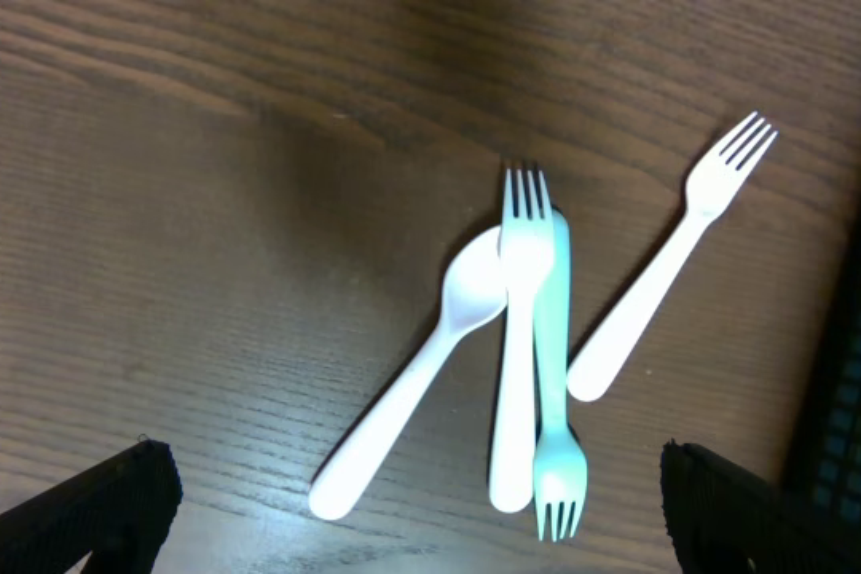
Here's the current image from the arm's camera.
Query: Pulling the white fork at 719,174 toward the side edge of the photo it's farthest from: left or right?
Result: Left.
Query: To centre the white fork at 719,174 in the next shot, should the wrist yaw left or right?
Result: Right.
